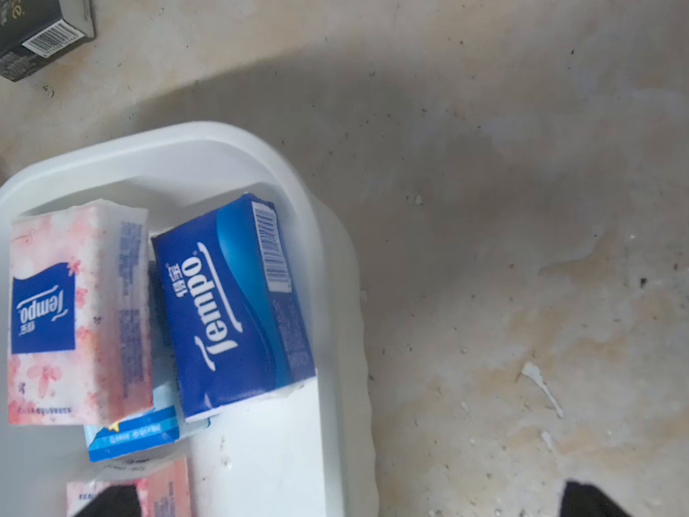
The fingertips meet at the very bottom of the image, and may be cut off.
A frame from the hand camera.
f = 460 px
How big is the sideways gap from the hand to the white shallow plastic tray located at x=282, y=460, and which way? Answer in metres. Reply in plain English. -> To line the gripper up with the white shallow plastic tray located at x=282, y=460, it needs to move 0.022 m left.
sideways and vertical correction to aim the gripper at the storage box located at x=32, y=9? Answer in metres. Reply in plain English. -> The in-plane displacement between the gripper axis and the storage box located at x=32, y=9 amounts to 0.162 m left and 0.087 m up.
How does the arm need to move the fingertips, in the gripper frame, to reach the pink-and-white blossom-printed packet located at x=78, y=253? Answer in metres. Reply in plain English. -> In gripper coordinates, the offset from the fingertips to the pink-and-white blossom-printed packet located at x=78, y=253 is 0.092 m left, 0.015 m up and 0.083 m forward.
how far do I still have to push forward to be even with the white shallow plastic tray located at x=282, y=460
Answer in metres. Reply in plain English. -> The approach-axis offset between the TCP and the white shallow plastic tray located at x=282, y=460 is 0.078 m.
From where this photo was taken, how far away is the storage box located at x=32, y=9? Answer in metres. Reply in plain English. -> In this image, the depth of the storage box located at x=32, y=9 is roughly 0.245 m.
